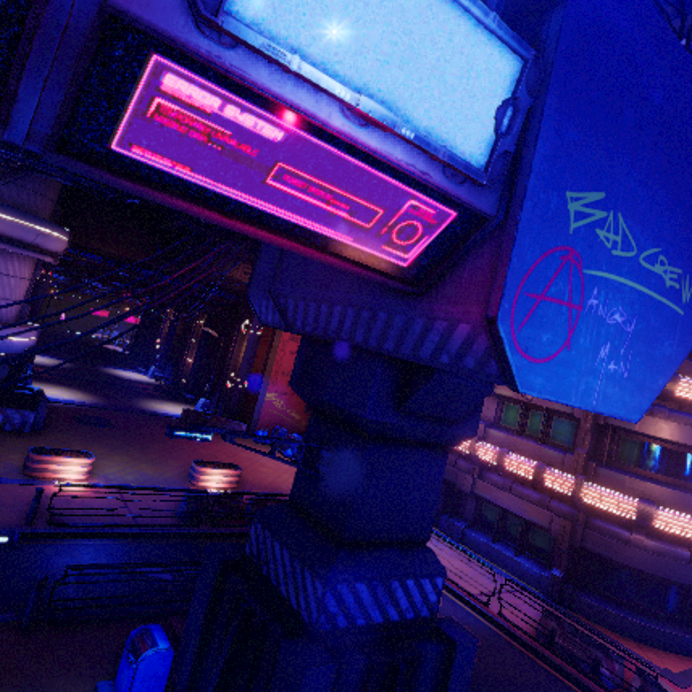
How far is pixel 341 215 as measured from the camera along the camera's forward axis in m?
5.76

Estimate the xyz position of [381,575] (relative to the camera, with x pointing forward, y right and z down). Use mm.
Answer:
(9737, 628, 3953)

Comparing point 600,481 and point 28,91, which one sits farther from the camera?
point 600,481

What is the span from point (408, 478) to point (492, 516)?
16513 mm

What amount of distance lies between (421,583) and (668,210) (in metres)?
7.93

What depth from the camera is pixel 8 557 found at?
1440 centimetres

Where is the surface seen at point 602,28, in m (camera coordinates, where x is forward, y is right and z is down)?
(6.56, 3.51, -4.35)

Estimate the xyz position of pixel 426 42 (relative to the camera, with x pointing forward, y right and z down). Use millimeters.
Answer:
(4742, 798, -2998)

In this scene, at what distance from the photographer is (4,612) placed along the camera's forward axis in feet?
39.2

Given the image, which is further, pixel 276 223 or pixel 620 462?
pixel 620 462

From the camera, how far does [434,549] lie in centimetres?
2343

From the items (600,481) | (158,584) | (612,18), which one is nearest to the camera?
(612,18)

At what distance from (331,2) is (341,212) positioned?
2150mm

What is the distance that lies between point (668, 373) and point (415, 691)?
23.1ft

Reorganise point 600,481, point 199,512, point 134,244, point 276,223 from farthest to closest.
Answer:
1. point 134,244
2. point 600,481
3. point 199,512
4. point 276,223

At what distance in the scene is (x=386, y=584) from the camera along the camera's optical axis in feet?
32.3

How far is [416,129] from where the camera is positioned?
5.01 m

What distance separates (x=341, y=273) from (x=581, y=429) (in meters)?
16.3

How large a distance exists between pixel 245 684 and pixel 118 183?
8.51m

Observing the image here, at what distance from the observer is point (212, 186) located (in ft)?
16.6

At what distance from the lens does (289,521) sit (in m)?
10.5

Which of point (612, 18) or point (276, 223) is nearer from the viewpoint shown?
point (276, 223)

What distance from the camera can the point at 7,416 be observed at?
23.6m
